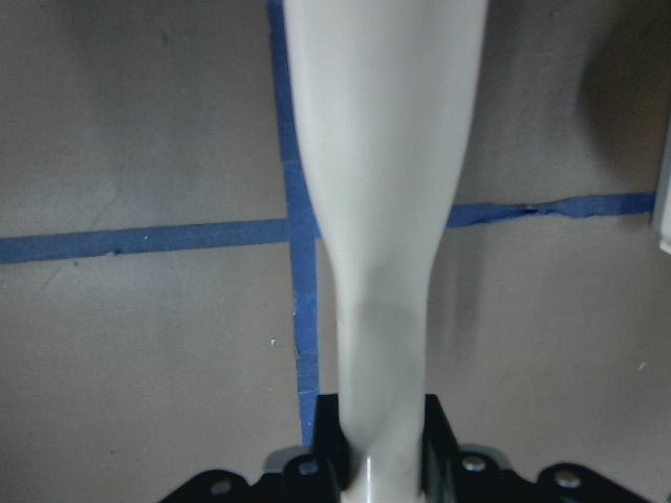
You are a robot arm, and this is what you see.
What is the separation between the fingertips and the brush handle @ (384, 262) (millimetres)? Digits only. 64
